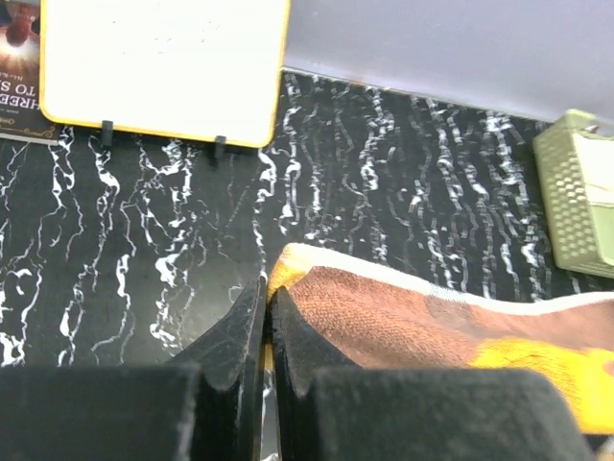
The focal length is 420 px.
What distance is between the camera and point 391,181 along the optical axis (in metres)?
0.688

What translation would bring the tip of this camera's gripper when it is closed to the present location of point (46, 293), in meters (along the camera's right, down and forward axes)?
(-0.284, 0.052, 0.301)

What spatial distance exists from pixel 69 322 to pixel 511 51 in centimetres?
78.0

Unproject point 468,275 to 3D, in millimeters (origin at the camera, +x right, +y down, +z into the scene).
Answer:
(255, 71, 680)

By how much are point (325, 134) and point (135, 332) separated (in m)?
0.408

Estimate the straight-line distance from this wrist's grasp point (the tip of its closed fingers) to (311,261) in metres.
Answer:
0.019

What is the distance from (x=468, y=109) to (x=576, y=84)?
195 millimetres

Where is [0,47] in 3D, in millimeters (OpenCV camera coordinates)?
(-399, -238, 505)

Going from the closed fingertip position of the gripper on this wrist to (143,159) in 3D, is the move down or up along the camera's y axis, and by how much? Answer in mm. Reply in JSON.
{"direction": "up", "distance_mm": 115}

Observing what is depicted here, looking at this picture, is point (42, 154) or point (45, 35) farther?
point (42, 154)

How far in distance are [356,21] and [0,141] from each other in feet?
1.723

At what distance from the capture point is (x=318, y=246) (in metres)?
0.598

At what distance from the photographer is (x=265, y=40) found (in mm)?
554

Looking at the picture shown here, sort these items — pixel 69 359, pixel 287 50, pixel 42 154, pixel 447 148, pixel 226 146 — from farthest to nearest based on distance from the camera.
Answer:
pixel 447 148, pixel 287 50, pixel 226 146, pixel 42 154, pixel 69 359

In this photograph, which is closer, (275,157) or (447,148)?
(275,157)

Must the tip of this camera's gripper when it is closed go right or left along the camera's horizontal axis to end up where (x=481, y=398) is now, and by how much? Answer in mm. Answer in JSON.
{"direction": "right", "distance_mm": 28}

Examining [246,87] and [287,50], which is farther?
[287,50]

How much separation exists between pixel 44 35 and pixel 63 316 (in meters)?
0.331

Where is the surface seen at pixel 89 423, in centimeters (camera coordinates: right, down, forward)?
(-1.7, 1.5, 3.0)

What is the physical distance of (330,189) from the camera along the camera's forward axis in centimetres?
63.8

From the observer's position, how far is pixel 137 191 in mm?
527

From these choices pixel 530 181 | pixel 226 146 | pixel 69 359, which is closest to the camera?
pixel 69 359

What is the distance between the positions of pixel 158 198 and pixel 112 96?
0.455ft

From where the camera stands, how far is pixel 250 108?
1.862ft

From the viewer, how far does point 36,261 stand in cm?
45.6

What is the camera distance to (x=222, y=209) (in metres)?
0.563

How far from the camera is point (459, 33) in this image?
67.6 centimetres
